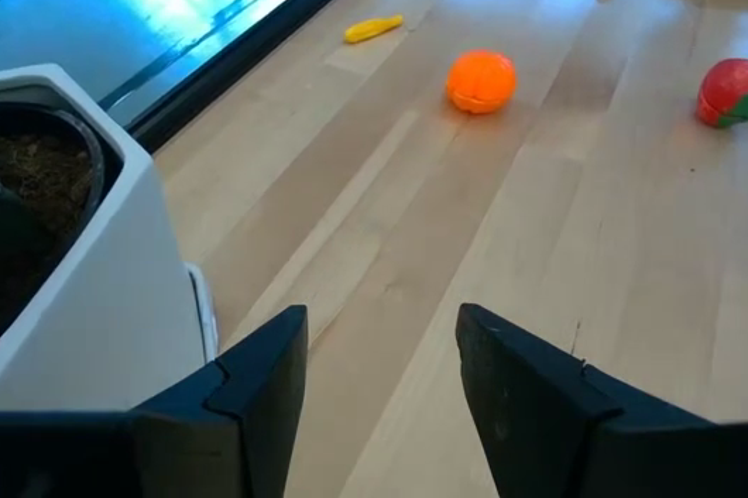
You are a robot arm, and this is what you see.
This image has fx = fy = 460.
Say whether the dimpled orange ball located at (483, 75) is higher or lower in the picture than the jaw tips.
higher

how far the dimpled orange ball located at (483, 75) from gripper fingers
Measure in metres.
0.298 metres

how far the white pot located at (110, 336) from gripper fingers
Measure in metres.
0.090 metres

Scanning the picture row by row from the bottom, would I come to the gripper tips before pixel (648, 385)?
no

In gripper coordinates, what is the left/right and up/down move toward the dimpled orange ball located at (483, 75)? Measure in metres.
0.099 metres to the right / 0.061 metres up

